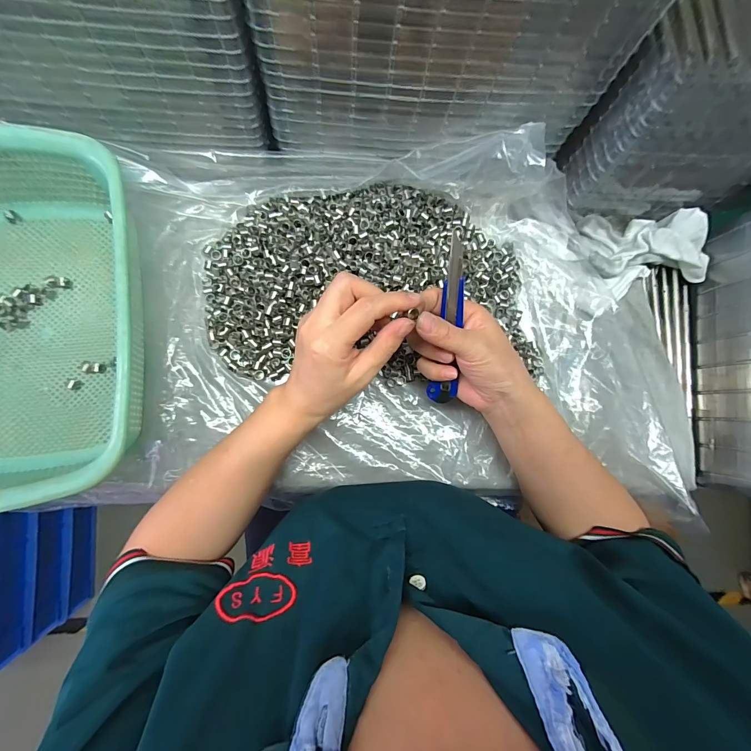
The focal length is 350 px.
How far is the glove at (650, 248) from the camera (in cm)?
37.8
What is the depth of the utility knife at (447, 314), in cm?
28.2
